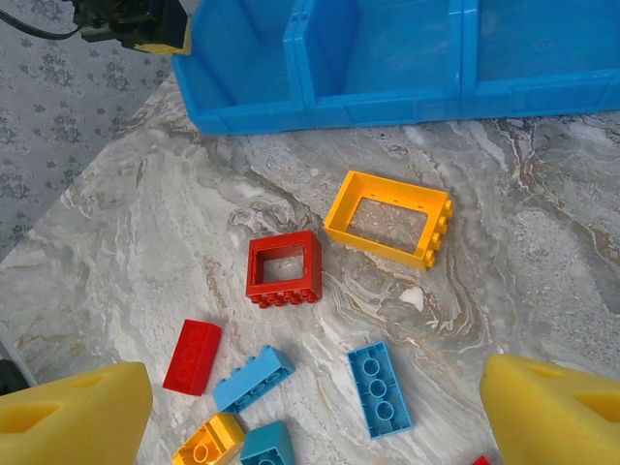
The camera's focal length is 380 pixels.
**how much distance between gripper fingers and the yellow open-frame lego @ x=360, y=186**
It measures 0.300 m.

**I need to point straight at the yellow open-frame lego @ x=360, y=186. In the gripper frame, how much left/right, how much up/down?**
The gripper should go 0.049 m right and 0.047 m down.

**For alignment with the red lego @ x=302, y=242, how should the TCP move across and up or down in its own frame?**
Aligning the claw with the red lego @ x=302, y=242 in the gripper's own frame takes 0.008 m left and 0.085 m down.

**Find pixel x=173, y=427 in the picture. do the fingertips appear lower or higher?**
The fingertips are higher in the picture.

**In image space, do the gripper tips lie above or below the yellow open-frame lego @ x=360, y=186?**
The gripper tips appear below the yellow open-frame lego @ x=360, y=186 in the picture.

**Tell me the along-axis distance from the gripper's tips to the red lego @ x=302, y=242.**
The red lego @ x=302, y=242 is 0.244 m ahead.

